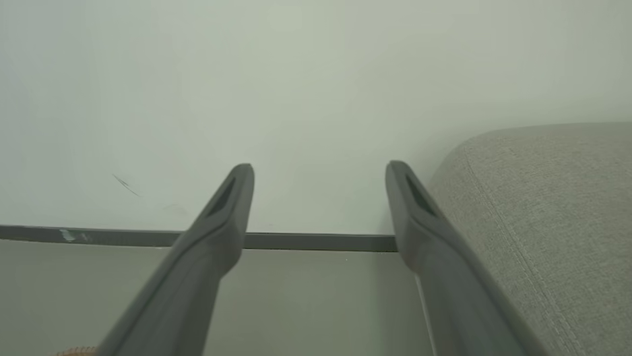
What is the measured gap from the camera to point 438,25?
41.1 cm

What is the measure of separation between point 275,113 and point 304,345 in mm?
369

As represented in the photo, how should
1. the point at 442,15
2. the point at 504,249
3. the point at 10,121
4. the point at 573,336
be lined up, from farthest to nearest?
the point at 10,121 → the point at 442,15 → the point at 504,249 → the point at 573,336

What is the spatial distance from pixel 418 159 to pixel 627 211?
11.63 inches

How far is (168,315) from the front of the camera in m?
0.06

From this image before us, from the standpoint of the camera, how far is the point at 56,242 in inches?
28.93

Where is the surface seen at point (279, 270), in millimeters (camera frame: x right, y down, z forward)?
(-69, 179, 652)

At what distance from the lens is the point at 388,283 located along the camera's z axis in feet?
2.04

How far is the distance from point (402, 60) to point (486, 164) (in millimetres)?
180

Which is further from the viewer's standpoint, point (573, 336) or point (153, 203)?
point (153, 203)

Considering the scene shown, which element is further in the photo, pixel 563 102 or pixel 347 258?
pixel 347 258

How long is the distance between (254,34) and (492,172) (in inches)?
13.19

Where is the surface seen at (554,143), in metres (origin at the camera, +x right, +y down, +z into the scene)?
(0.247, -0.036, 0.347)

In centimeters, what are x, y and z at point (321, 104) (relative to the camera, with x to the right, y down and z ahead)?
(0.8, -11.0, 49.2)

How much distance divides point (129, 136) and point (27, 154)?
0.23 m

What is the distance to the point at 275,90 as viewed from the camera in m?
0.48

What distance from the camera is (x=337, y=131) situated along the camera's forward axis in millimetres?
518

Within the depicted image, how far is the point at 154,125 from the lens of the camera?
1.760 feet

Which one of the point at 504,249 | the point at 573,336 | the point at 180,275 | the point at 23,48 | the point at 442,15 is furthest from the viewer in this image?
the point at 23,48

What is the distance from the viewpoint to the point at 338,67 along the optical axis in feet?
1.49

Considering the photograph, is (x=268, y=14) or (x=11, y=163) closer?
(x=268, y=14)

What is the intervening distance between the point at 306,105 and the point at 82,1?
1.122ft

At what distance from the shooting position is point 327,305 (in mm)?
591
